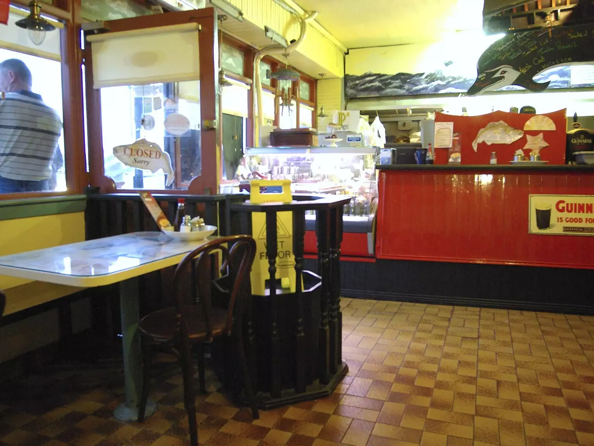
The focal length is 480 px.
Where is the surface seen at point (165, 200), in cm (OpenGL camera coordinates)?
(-92, 16, -341)

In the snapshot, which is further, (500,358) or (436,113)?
(436,113)

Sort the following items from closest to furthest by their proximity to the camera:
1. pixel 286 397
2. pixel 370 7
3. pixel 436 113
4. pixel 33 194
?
pixel 286 397
pixel 33 194
pixel 436 113
pixel 370 7

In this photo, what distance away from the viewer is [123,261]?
88.4 inches

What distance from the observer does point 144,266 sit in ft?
7.10

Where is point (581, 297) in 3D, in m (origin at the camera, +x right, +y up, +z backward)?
(2.55, -0.67, -4.31)

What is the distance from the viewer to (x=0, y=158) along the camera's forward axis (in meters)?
3.14

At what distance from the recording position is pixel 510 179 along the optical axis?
4420 mm

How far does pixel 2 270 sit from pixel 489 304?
3.94 metres

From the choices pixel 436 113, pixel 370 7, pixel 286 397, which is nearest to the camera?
pixel 286 397

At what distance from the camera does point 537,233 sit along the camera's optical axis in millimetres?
4377

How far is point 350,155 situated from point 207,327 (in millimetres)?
3433

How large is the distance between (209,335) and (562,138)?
4.03m

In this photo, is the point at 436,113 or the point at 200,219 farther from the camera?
the point at 436,113

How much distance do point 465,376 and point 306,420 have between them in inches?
44.1

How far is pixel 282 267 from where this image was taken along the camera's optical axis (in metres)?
2.78

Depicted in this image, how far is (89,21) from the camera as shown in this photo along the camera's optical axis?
3.74 meters

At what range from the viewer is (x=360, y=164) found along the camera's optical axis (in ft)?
17.3

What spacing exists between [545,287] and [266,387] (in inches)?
117

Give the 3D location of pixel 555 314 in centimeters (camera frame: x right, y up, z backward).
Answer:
(233, -82, -432)

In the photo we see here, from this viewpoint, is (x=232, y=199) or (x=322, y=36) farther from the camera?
(x=322, y=36)

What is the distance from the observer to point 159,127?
3.54m

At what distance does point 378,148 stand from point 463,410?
3.12 m
